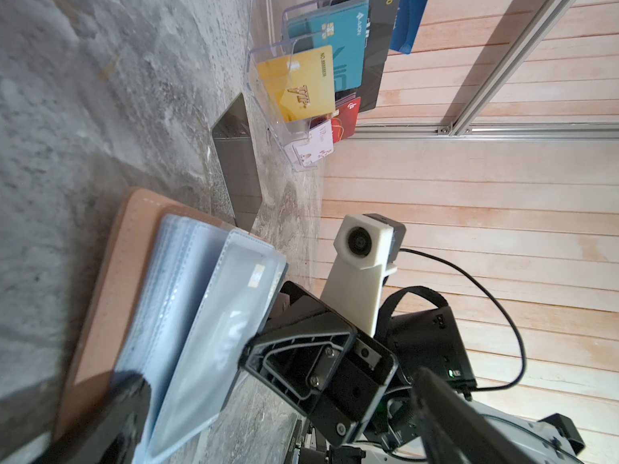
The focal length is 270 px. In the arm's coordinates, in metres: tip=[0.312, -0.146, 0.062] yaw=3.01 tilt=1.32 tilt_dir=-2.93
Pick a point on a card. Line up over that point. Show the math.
Card: pixel (297, 77)
Spot straight below the gripper: (175, 369)
Error right in the image ≈ 0.138 m
Error up in the image ≈ 0.146 m
Image right, in the arm's axes = (cos(yaw), sin(yaw)) = (cos(3.01), sin(3.01)) = (-0.991, 0.131)
Image up, in the arm's axes = (-sin(yaw), cos(yaw)) = (-0.131, -0.991)
Move = error right × image right + error up × image up = 0.138 × (-0.991, 0.131) + 0.146 × (-0.131, -0.991) = (-0.156, -0.127) m
Target = tip + move = (0.312, -0.146) + (-0.156, -0.127) = (0.156, -0.273) m
Distance to move = √((-0.156)² + (-0.127)²) = 0.201 m
Lined up already (within 0.02 m)? 0.201 ≥ 0.02, so no
